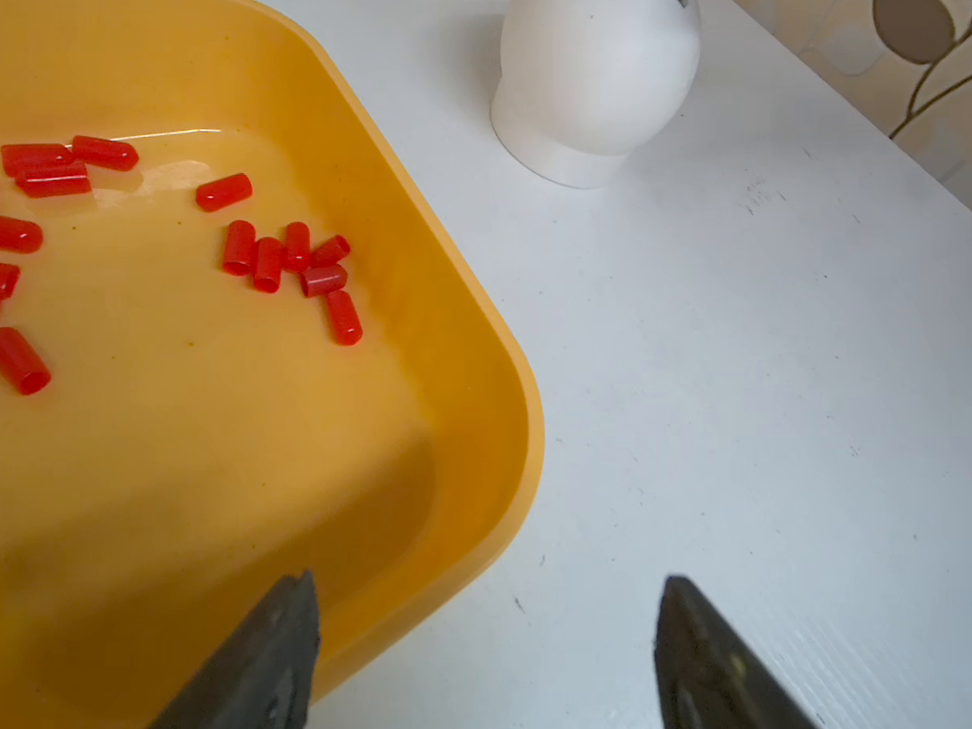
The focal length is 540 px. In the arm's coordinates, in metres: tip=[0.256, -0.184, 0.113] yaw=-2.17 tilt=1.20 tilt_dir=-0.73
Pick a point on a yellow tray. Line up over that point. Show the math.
Yellow tray: at (11, 556)
Where the gripper would land: (381, 685)
Error right in the picture ≈ -0.112 m
Error up in the picture ≈ 0.025 m
Picture right, in the arm's axes = (cos(yaw), sin(yaw)) = (cos(-2.17), sin(-2.17)) = (-0.564, -0.826)
Picture up, in the arm's axes = (-sin(yaw), cos(yaw)) = (0.826, -0.564)
Move = error right × picture right + error up × picture up = -0.112 × (-0.564, -0.826) + 0.025 × (0.826, -0.564) = (0.084, 0.078) m
Goal = tip + move = (0.256, -0.184) + (0.084, 0.078) = (0.340, -0.106) m
Distance to move = √(0.084² + 0.078²) = 0.115 m
Already lined up (within 0.02 m)? 0.115 ≥ 0.02, so no
